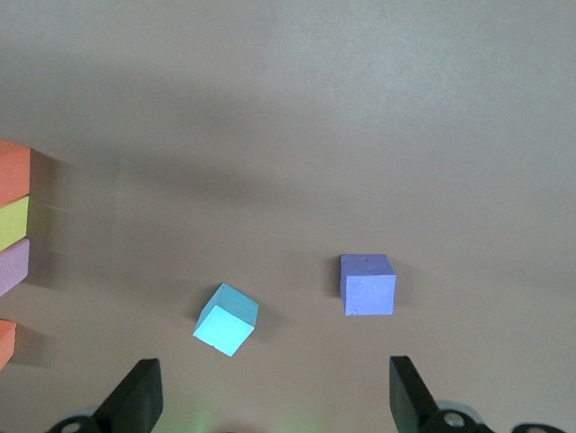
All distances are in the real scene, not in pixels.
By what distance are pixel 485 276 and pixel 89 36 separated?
59.0 centimetres

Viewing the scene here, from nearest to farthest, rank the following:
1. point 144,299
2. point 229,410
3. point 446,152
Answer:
point 446,152 → point 144,299 → point 229,410

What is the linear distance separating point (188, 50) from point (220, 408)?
0.54m

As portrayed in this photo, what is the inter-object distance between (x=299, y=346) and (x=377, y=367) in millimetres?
129

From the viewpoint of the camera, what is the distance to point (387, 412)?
2.060 ft

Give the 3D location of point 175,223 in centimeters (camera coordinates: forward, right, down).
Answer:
(52.5, -15.1, 1.0)

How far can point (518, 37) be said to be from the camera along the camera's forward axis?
0.43 metres

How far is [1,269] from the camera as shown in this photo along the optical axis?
1.623 feet

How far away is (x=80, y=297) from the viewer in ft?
1.87

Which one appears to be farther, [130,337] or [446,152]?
[130,337]

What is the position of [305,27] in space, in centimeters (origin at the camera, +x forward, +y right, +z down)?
(43.8, 2.0, -21.3)

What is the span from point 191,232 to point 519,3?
0.48m

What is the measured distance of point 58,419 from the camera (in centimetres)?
65.2

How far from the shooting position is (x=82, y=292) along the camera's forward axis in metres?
0.57

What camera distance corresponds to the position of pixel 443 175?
19.31 inches

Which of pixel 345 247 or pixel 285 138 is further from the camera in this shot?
pixel 345 247

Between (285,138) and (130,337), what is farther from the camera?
(130,337)

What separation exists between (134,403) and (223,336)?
403 millimetres

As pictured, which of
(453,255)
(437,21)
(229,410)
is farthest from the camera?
(229,410)

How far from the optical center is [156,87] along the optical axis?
46.6 cm

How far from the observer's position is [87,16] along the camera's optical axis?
1.454 feet

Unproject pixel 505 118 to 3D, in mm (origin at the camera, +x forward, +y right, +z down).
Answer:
(464, 266, -120)

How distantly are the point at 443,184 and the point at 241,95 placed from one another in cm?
27.7
